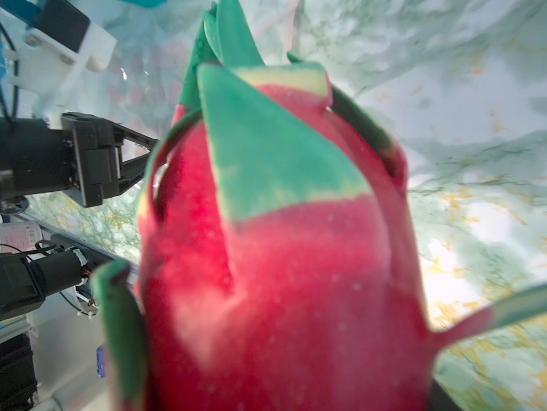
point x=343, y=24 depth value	20 cm
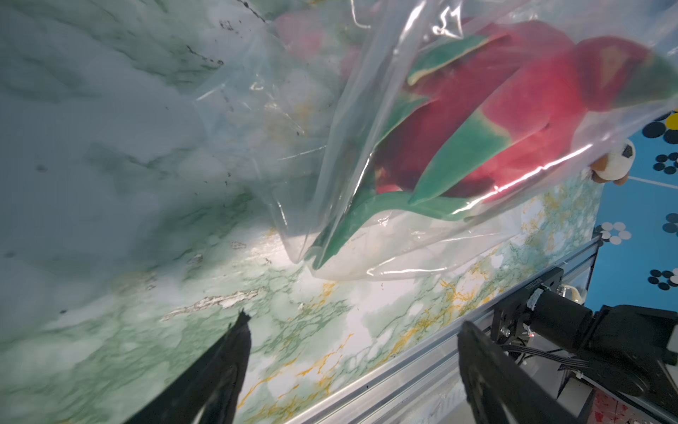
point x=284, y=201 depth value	14 cm
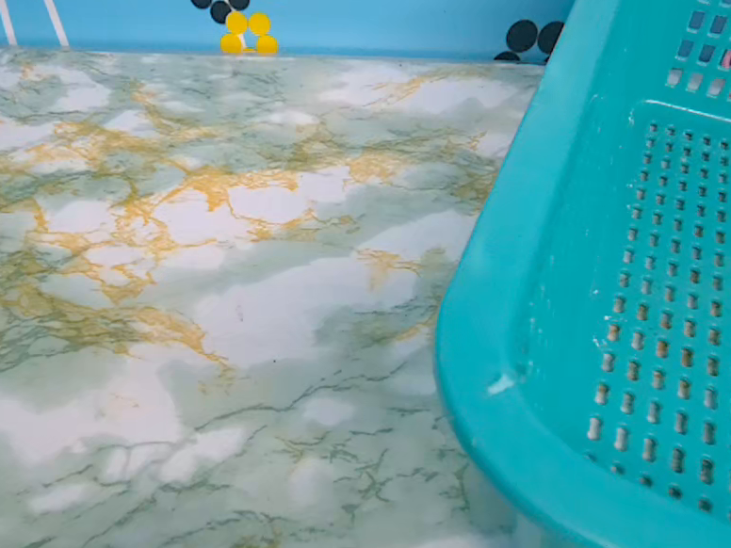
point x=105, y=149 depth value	32 cm
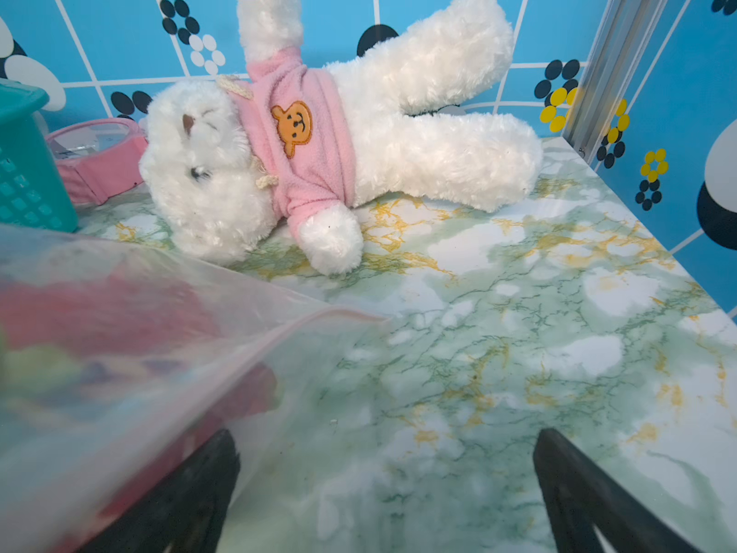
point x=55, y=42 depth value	34 cm
